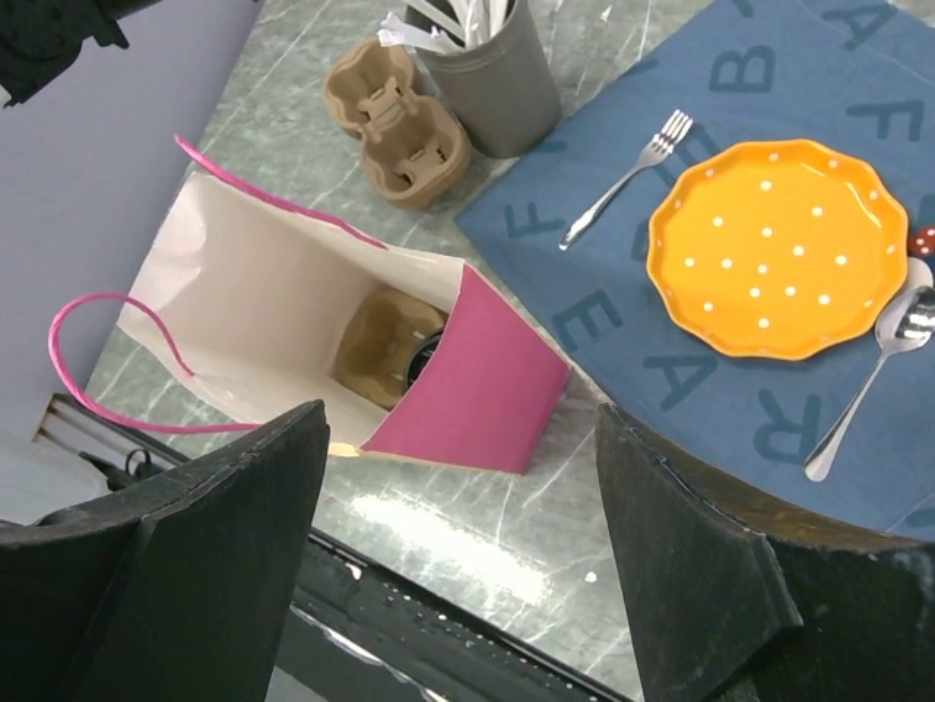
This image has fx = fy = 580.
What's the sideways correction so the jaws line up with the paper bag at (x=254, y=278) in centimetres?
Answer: 16.6cm left
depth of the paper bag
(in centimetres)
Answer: 43.3cm
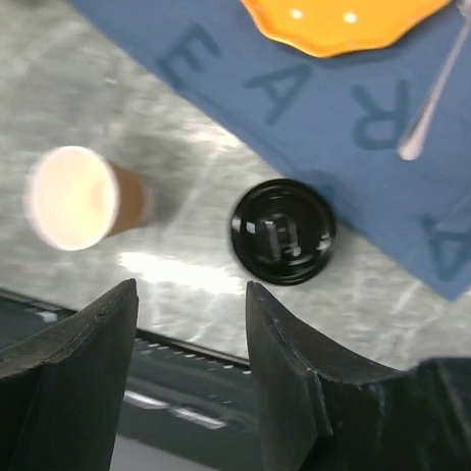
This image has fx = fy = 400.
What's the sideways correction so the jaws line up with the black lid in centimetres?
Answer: 7.3cm right
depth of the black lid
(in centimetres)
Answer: 34.9cm
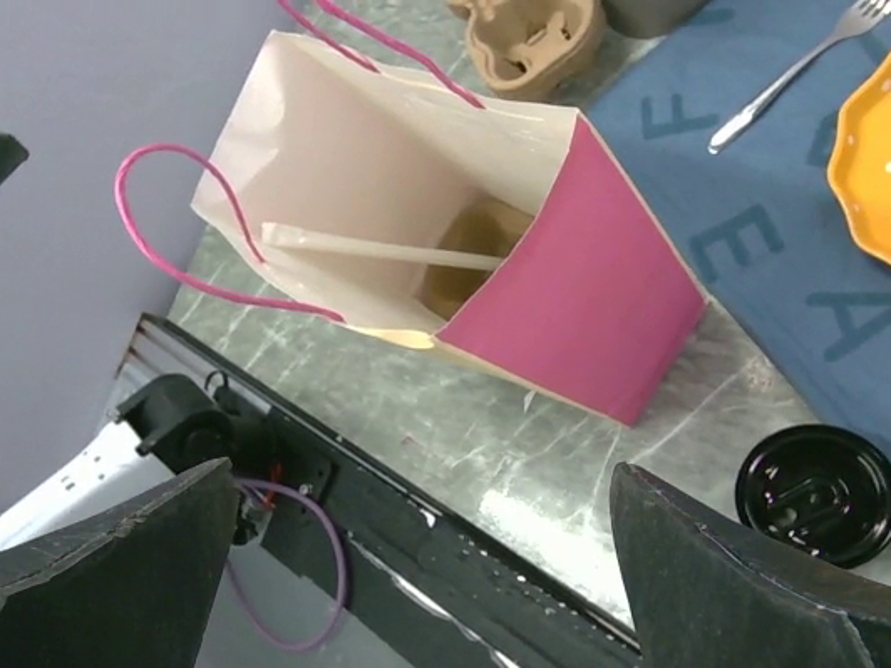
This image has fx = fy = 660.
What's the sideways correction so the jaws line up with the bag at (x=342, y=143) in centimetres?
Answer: 6.3cm left
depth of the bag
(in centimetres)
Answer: 42.5cm
